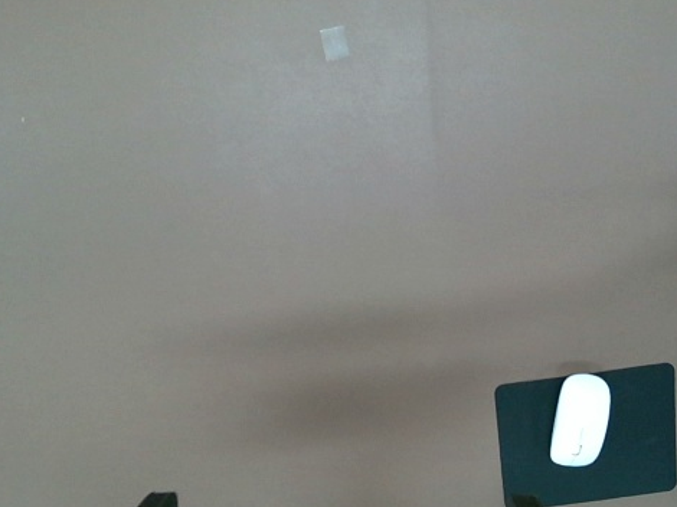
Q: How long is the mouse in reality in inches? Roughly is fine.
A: 4 inches.
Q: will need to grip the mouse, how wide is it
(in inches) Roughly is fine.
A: 2 inches.
